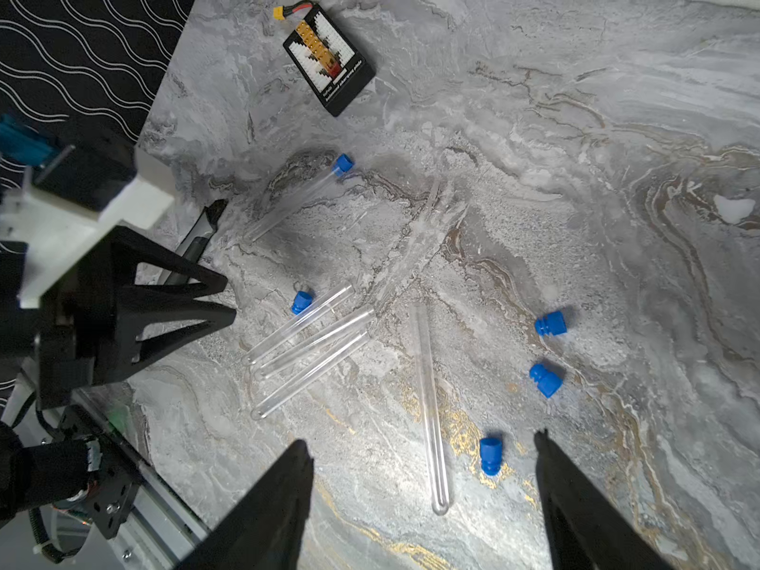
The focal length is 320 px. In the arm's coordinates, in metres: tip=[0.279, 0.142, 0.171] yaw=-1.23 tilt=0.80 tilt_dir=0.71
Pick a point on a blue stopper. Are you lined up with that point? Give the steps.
Blue stopper: at (344, 163)
Going straight down, the gripper lands at: (505, 408)
Gap right in the picture: about -0.155 m
Gap up in the picture: about 0.227 m
Picture right, in the arm's axes = (cos(yaw), sin(yaw)) = (cos(-1.23), sin(-1.23)) = (0.334, -0.942)
Picture up, in the arm's axes = (-sin(yaw), cos(yaw)) = (0.942, 0.334)
Move = gap right * picture right + gap up * picture up = -0.155 * (0.334, -0.942) + 0.227 * (0.942, 0.334) = (0.162, 0.222) m
New position = tip + move = (0.279, 0.142) + (0.162, 0.222) = (0.441, 0.364) m
Length of the move = sqrt(0.162^2 + 0.222^2) = 0.275 m
Lined up (within 0.02 m)? 0.275 >= 0.02, so no
